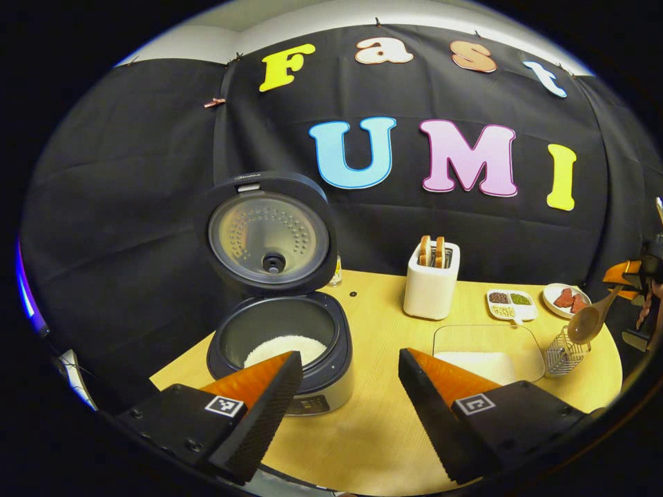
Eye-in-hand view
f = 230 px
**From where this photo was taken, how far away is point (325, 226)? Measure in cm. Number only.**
33.8

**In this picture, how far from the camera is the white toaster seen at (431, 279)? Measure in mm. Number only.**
467

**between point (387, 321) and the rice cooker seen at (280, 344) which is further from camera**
point (387, 321)

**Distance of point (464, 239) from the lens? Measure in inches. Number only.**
26.8

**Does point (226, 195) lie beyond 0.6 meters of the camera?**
no

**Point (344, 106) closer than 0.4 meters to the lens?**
no

